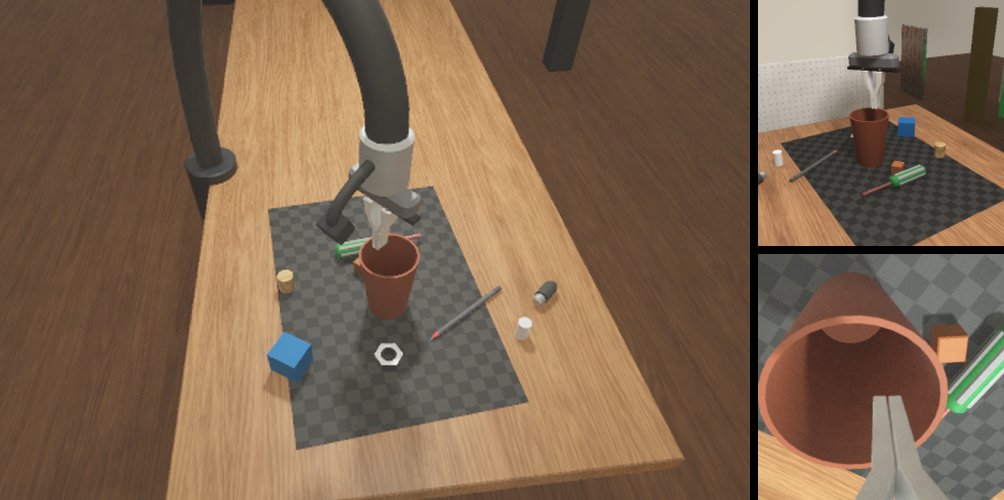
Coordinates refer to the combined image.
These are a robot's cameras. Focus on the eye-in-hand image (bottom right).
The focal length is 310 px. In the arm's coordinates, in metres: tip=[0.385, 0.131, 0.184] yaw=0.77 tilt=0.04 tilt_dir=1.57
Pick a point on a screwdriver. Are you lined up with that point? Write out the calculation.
Screwdriver: pixel (984, 368)
Going straight down, the gripper lands at: (867, 304)
Offset right in the picture ≈ 0.083 m
Offset up in the picture ≈ -0.045 m
Picture right, in the arm's axes = (cos(yaw), sin(yaw)) = (cos(0.77), sin(0.77)) = (0.718, 0.696)
Picture up, in the arm's axes = (-sin(yaw), cos(yaw)) = (-0.696, 0.718)
Move = offset right × picture right + offset up × picture up = 0.083 × (0.718, 0.696) + (-0.045) × (-0.696, 0.718) = (0.091, 0.025) m
Target = tip + move = (0.385, 0.131) + (0.091, 0.025) = (0.476, 0.156) m
Length of the move = √(0.091² + 0.025²) = 0.094 m
Lined up (within 0.02 m)? 0.094 ≥ 0.02, so no
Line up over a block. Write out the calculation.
Block: pixel (949, 342)
Going straight down, the gripper lands at: (867, 304)
Offset right in the picture ≈ 0.056 m
Offset up in the picture ≈ -0.023 m
Picture right, in the arm's axes = (cos(yaw), sin(yaw)) = (cos(0.77), sin(0.77)) = (0.718, 0.696)
Picture up, in the arm's axes = (-sin(yaw), cos(yaw)) = (-0.696, 0.718)
Move = offset right × picture right + offset up × picture up = 0.056 × (0.718, 0.696) + (-0.023) × (-0.696, 0.718) = (0.056, 0.022) m
Target = tip + move = (0.385, 0.131) + (0.056, 0.022) = (0.441, 0.153) m
Length of the move = √(0.056² + 0.022²) = 0.060 m
Lined up already (within 0.02 m)? 0.060 ≥ 0.02, so no
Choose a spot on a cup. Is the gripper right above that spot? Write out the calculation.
Cup: pixel (848, 374)
Going straight down, the gripper lands at: (867, 304)
Offset right in the picture ≈ -0.014 m
Offset up in the picture ≈ -0.035 m
Picture right, in the arm's axes = (cos(yaw), sin(yaw)) = (cos(0.77), sin(0.77)) = (0.718, 0.696)
Picture up, in the arm's axes = (-sin(yaw), cos(yaw)) = (-0.696, 0.718)
Move = offset right × picture right + offset up × picture up = -0.014 × (0.718, 0.696) + (-0.035) × (-0.696, 0.718) = (0.014, -0.035) m
Target = tip + move = (0.385, 0.131) + (0.014, -0.035) = (0.399, 0.096) m
Length of the move = √(0.014² + (-0.035)²) = 0.038 m
Lined up (within 0.02 m)? 0.038 ≥ 0.02, so no
